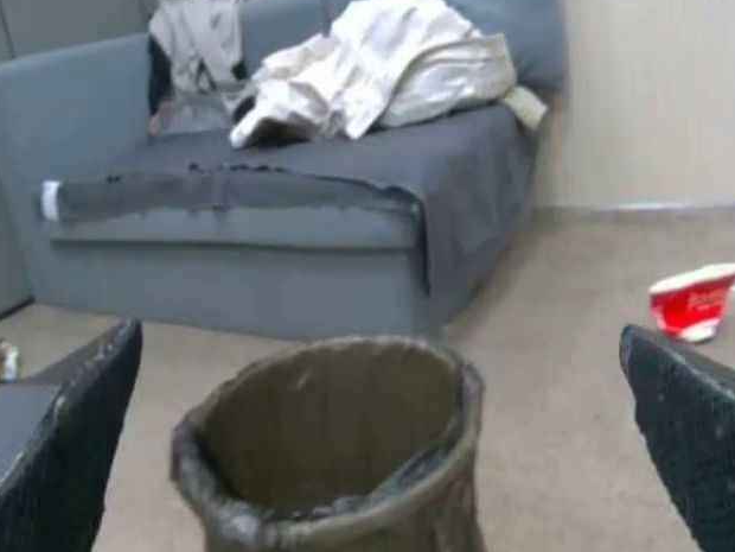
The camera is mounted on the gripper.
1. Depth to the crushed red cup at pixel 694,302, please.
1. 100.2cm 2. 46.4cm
1
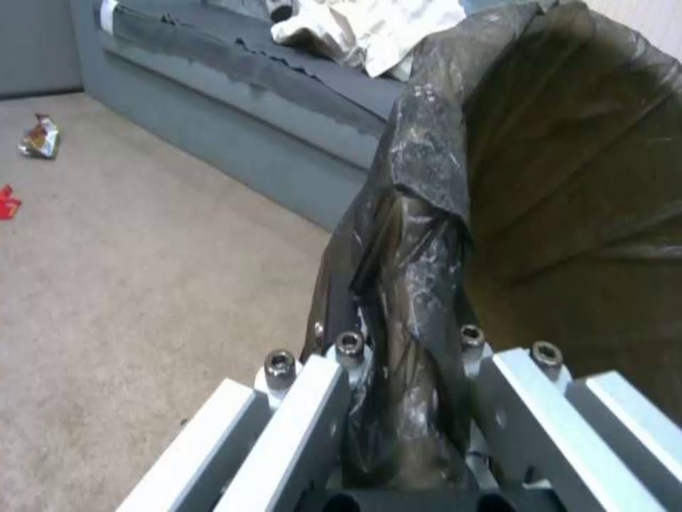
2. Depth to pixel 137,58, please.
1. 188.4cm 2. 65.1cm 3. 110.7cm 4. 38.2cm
3
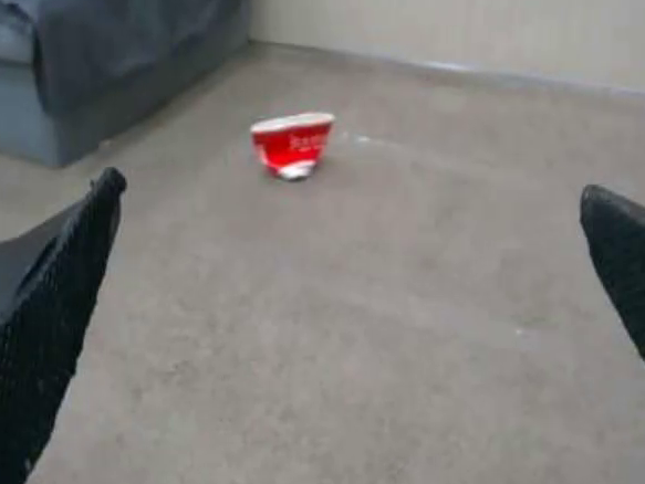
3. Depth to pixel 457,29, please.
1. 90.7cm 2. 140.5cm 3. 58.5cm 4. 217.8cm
2
